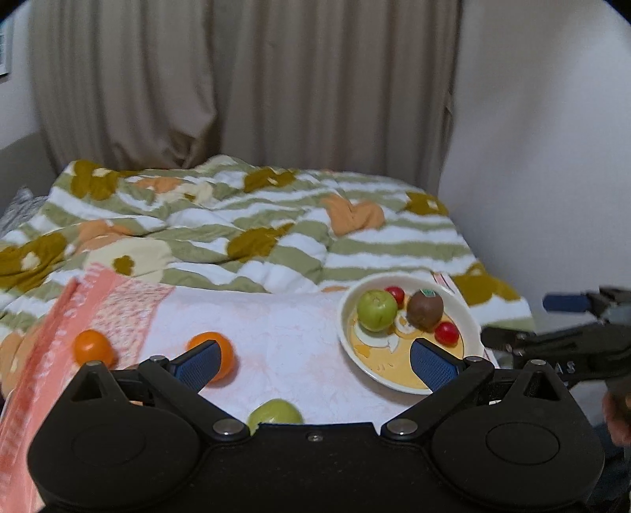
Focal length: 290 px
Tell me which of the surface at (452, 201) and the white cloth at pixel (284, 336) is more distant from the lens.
The surface at (452, 201) lies farther out.
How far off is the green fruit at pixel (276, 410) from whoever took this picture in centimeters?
24.5 centimeters, roughly.
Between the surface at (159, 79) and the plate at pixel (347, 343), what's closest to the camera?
The plate at pixel (347, 343), I think.
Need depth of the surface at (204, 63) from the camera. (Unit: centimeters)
The depth is 93.6 centimeters.
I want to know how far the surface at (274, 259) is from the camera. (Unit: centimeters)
That's 70.7 centimeters.
